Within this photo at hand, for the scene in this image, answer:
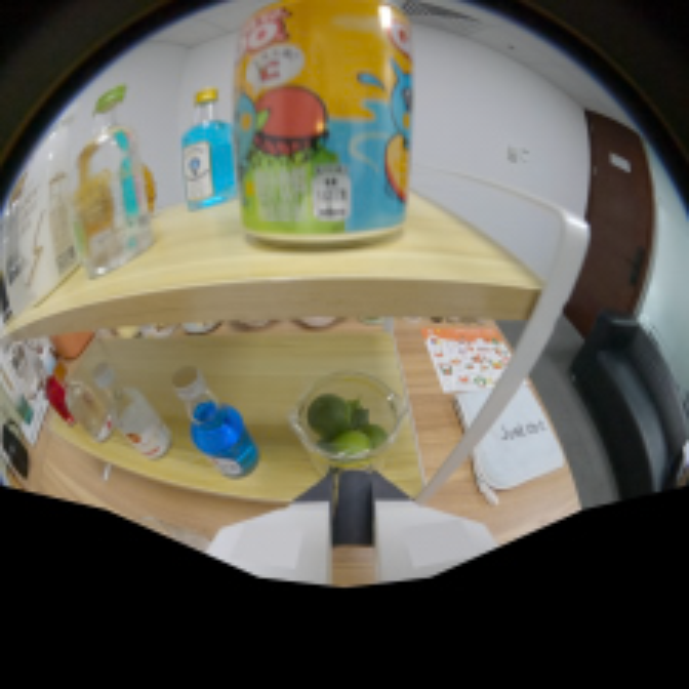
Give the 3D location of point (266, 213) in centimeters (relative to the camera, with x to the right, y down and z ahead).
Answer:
(-2.0, -3.5, 6.2)

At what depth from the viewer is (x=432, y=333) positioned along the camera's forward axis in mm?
575

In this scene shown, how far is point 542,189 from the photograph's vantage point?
144.8cm

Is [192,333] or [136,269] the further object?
[192,333]

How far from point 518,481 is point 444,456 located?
0.126 meters

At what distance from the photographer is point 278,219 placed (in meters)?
0.062

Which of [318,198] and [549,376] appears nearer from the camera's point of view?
[318,198]

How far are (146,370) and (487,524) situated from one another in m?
0.486

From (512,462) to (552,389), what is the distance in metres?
1.524

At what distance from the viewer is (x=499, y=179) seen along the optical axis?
1.470 metres

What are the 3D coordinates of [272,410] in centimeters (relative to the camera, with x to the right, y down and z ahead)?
(-6.5, 5.8, 23.1)

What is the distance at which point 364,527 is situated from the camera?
9.2cm

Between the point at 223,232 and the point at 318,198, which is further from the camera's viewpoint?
the point at 223,232

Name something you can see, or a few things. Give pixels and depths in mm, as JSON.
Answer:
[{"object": "big yellow can", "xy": [324, 124], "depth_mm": 44}, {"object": "blue bottle", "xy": [223, 435], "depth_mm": 149}]

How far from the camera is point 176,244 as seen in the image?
3.30 inches

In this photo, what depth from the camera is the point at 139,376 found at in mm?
252

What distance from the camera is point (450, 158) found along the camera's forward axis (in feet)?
4.581

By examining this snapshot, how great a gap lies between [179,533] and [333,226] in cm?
29.3
